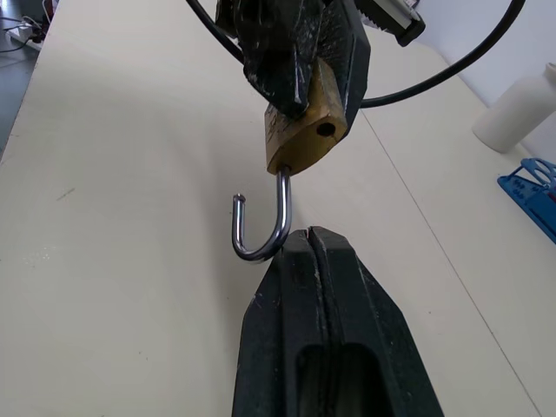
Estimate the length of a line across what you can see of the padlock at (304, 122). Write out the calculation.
True size ≈ 2.8 cm
Edges: (266, 162), (338, 89)
Apparent size = √((338 − 266)² + (162 − 89)²) = 103 px
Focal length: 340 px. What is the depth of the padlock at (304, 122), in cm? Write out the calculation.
Distance = focal length × true size / apparent size = 340 × 2.8 / 103 = 9.2 cm
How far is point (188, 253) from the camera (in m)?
0.241
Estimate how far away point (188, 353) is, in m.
0.199
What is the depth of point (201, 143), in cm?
31.6
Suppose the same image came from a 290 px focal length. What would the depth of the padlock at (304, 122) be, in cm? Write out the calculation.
Distance = focal length × true size / apparent size = 290 × 2.8 / 103 = 7.9 cm
